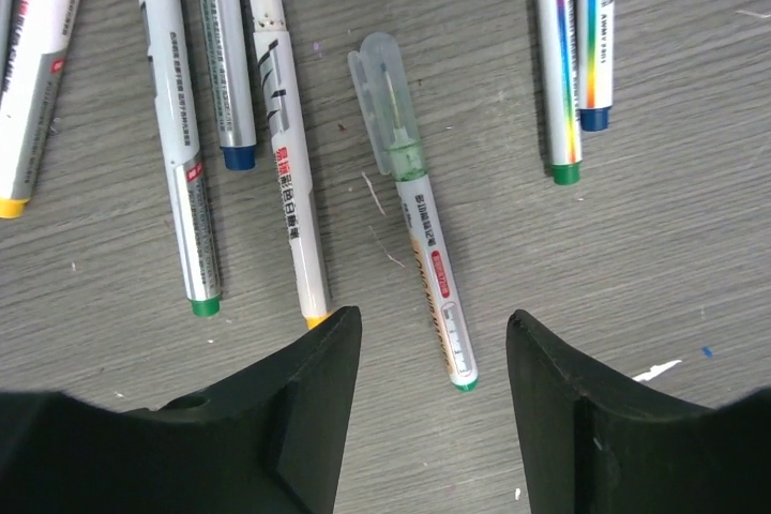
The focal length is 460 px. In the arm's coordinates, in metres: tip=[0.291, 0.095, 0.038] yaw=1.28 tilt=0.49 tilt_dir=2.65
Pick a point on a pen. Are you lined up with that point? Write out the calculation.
Pen: at (377, 70)
Going straight down, the gripper lands at: (426, 295)
Gap right in the image ~ -0.014 m
Gap up in the image ~ 0.075 m
Image right, in the arm's axes = (cos(yaw), sin(yaw)) = (cos(1.28), sin(1.28)) = (0.287, 0.958)
Image up, in the arm's axes = (-sin(yaw), cos(yaw)) = (-0.958, 0.287)
Move = gap right * image right + gap up * image up = -0.014 * (0.287, 0.958) + 0.075 * (-0.958, 0.287) = (-0.076, 0.008) m
Goal = tip + move = (0.291, 0.095) + (-0.076, 0.008) = (0.215, 0.103) m
Length of the move = sqrt((-0.076)**2 + 0.008**2) = 0.076 m
Lined up (within 0.02 m)? 0.076 >= 0.02, so no
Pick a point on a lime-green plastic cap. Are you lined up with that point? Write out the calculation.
Lime-green plastic cap: at (567, 171)
Going straight down, the gripper lands at: (426, 295)
Gap right in the image ~ 0.048 m
Gap up in the image ~ 0.043 m
Image right, in the arm's axes = (cos(yaw), sin(yaw)) = (cos(1.28), sin(1.28)) = (0.287, 0.958)
Image up, in the arm's axes = (-sin(yaw), cos(yaw)) = (-0.958, 0.287)
Move = gap right * image right + gap up * image up = 0.048 * (0.287, 0.958) + 0.043 * (-0.958, 0.287) = (-0.027, 0.058) m
Goal = tip + move = (0.291, 0.095) + (-0.027, 0.058) = (0.264, 0.153) m
Length of the move = sqrt((-0.027)**2 + 0.058**2) = 0.064 m
Lined up (within 0.02 m)? 0.064 >= 0.02, so no
